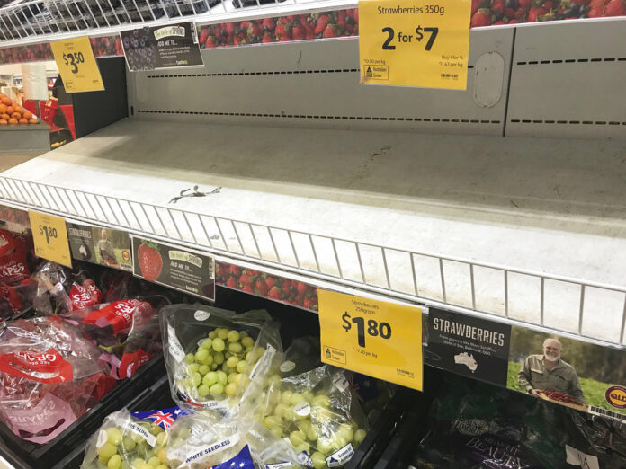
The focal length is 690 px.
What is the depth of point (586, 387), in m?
0.678
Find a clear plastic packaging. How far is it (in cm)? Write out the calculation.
Pixel: (216, 354)
Opposite edges: (165, 359), (281, 346)
Apparent size = sqrt((281 - 165)^2 + (359 - 346)^2) = 117 px
Actual size: about 18.6 cm
Distance from the camera = focal length * actual size / apparent size = 690 * 18.6 / 117 = 109.7 cm
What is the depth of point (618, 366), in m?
0.663
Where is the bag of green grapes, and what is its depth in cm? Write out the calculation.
Pixel: (225, 444)
Opposite edges: (169, 438), (295, 453)
Apparent size = sqrt((295 - 169)^2 + (453 - 438)^2) = 127 px
Actual size: about 17.9 cm
Distance from the camera = focal length * actual size / apparent size = 690 * 17.9 / 127 = 97.3 cm
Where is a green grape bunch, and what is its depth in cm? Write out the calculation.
Pixel: (311, 424)
Opposite edges: (269, 406), (359, 444)
Apparent size = sqrt((359 - 269)^2 + (444 - 406)^2) = 98 px
Actual size: about 13.8 cm
Distance from the camera = focal length * actual size / apparent size = 690 * 13.8 / 98 = 97.2 cm
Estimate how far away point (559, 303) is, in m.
0.715
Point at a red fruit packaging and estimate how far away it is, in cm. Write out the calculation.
Pixel: (116, 318)
Opposite edges: (64, 318), (169, 302)
Apparent size = sqrt((169 - 64)^2 + (318 - 302)^2) = 106 px
Actual size: about 18.7 cm
Distance from the camera = focal length * actual size / apparent size = 690 * 18.7 / 106 = 121.7 cm
